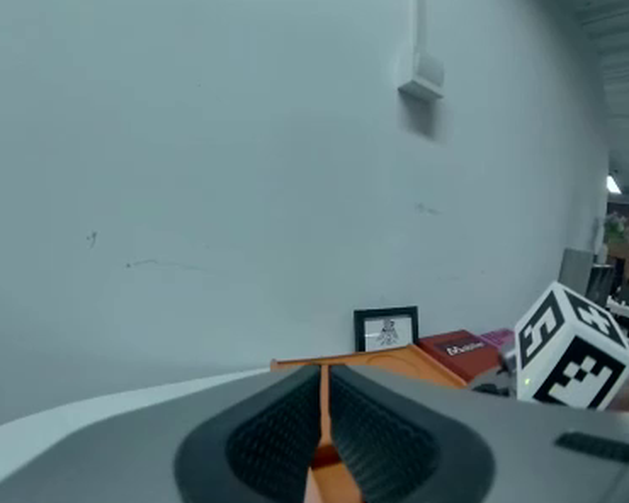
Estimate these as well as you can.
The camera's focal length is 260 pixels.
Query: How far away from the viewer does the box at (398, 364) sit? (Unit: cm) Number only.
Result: 37.1
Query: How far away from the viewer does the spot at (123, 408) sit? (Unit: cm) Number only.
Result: 27.2
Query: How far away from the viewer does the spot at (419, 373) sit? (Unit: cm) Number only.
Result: 35.0
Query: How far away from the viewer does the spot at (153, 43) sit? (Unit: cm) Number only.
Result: 27.6
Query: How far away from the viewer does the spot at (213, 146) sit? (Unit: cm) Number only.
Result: 34.3
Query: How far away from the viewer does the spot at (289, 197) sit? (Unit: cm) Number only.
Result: 39.9
